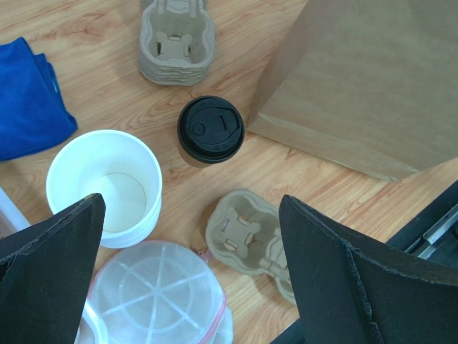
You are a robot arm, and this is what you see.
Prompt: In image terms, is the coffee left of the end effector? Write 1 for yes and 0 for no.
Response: 0

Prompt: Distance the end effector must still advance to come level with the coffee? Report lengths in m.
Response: Approximately 0.219 m

